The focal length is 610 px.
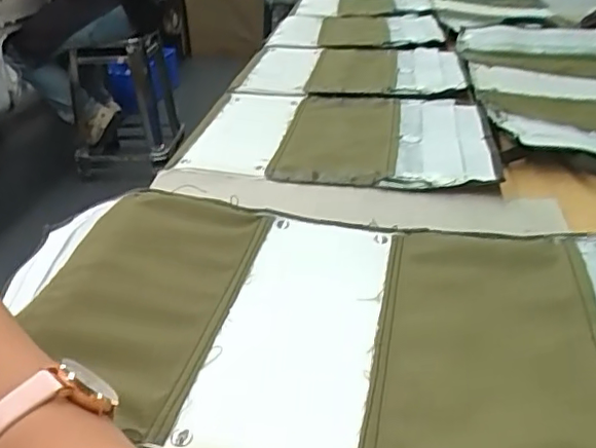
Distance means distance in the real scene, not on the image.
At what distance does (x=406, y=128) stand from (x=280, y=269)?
0.262 meters

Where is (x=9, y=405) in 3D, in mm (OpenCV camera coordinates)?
(-101, 64, 213)

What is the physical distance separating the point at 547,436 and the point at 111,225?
30.7 centimetres

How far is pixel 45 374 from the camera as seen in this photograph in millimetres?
223

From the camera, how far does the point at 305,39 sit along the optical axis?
1.038 metres

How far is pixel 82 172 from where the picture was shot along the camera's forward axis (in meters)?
2.461

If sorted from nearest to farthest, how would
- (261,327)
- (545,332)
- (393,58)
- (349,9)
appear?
(545,332), (261,327), (393,58), (349,9)

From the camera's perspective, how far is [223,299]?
374 mm

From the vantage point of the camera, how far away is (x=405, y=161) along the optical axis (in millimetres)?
595

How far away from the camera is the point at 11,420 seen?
0.687 ft

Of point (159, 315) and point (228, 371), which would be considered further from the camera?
point (228, 371)

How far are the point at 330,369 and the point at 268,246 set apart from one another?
0.135 m

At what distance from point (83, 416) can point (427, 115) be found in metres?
0.573

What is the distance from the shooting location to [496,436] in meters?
0.278

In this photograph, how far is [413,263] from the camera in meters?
0.419

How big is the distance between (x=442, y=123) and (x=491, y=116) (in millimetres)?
53

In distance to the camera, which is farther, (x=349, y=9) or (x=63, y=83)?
(x=63, y=83)

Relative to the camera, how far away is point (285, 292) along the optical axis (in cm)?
50.2

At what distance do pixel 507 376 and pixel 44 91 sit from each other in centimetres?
236.3

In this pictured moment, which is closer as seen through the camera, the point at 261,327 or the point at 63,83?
the point at 261,327

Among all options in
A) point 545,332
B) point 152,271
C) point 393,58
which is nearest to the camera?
point 545,332

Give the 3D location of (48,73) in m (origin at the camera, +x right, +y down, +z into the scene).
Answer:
(-0.937, -0.566, 2.278)

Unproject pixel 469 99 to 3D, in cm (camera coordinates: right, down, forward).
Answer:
(21.4, -15.6, 75.6)
